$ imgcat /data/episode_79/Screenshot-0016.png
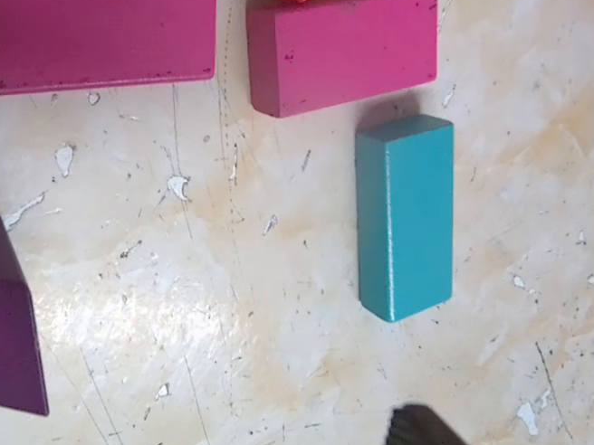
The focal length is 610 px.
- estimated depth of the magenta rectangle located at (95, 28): 13cm.
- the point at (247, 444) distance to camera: 23cm.
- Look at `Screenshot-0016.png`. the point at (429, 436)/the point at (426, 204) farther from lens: The point at (426, 204).
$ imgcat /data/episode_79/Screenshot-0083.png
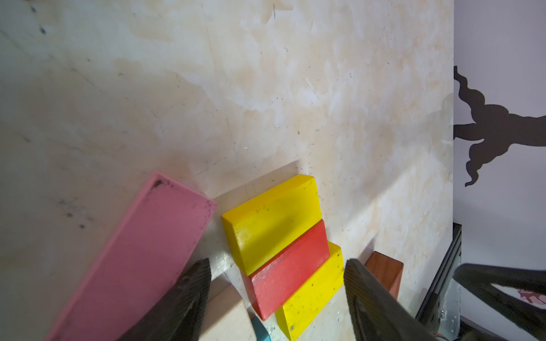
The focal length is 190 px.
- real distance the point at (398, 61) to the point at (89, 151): 28cm.
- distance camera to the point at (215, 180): 10cm.
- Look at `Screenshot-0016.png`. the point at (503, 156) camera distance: 26cm.
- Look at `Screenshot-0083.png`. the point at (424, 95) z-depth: 28cm.
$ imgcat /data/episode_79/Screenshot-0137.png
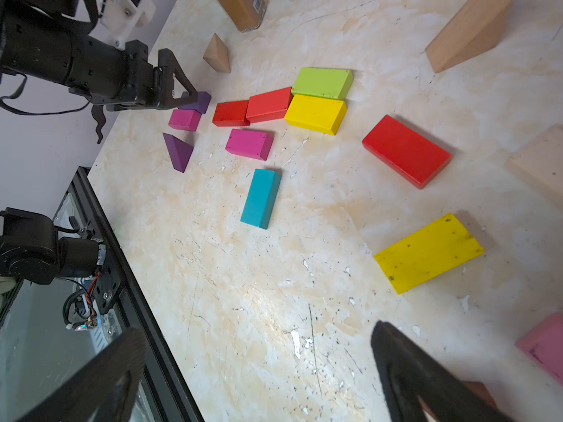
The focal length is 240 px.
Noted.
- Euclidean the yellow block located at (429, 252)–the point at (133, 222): 43cm.
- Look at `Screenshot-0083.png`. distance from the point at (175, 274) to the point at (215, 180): 4cm.
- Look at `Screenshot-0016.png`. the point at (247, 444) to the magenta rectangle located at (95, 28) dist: 15cm.
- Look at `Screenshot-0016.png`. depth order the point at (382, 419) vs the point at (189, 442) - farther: The point at (382, 419).
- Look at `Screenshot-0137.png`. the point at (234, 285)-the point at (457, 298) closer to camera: The point at (457, 298).
